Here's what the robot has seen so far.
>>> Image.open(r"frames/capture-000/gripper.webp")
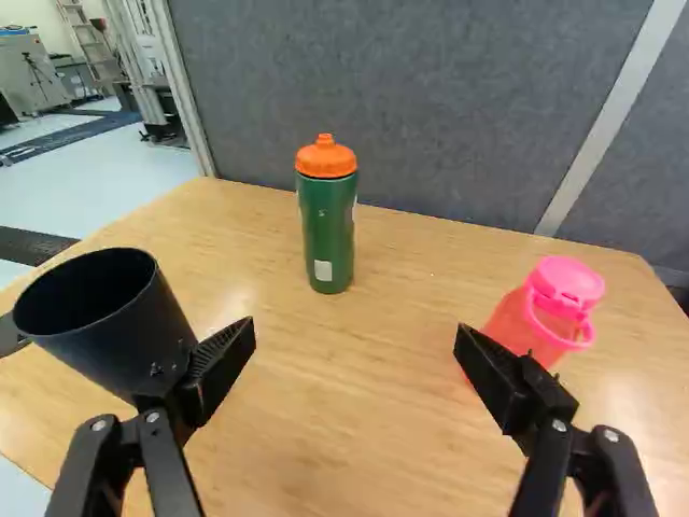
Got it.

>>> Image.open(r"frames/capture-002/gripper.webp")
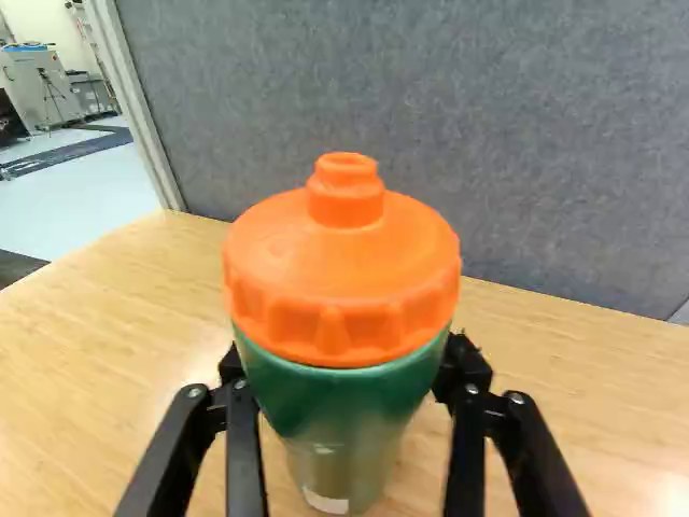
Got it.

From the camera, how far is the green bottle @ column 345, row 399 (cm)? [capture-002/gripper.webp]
About 7.4 centimetres from the camera.

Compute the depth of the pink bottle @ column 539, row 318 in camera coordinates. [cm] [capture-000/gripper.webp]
I'd estimate 20.4 centimetres.

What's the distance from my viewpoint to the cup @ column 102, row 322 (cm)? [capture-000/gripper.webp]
I'd estimate 16.2 centimetres.

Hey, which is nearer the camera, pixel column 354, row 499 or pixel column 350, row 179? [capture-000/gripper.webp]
Looks like pixel column 354, row 499.

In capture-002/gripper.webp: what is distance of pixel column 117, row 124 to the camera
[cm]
Close to 426.2 centimetres.

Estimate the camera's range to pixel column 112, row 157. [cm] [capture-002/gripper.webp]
Roughly 301.2 centimetres.

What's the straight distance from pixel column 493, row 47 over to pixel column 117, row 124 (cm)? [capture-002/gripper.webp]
About 617.9 centimetres.

